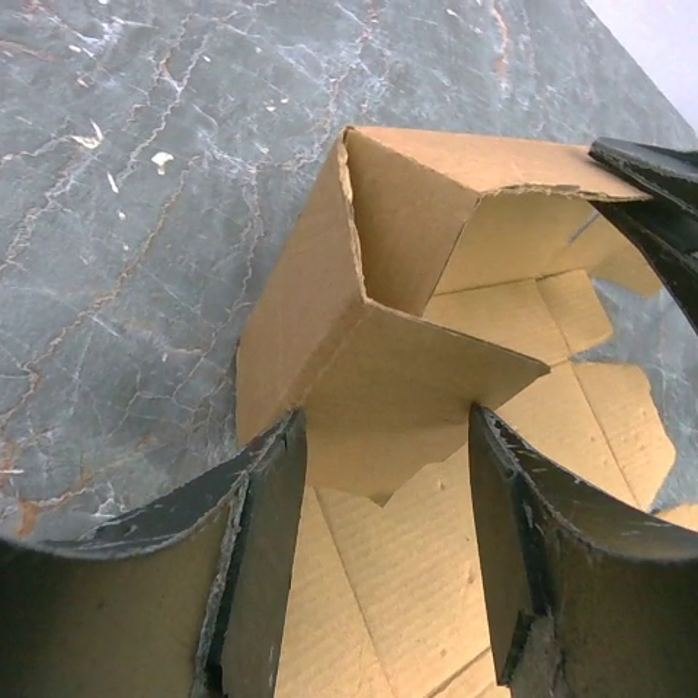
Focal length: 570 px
Query: I need to center on the paper box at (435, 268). Shift left or right?
Result: I'd say right.
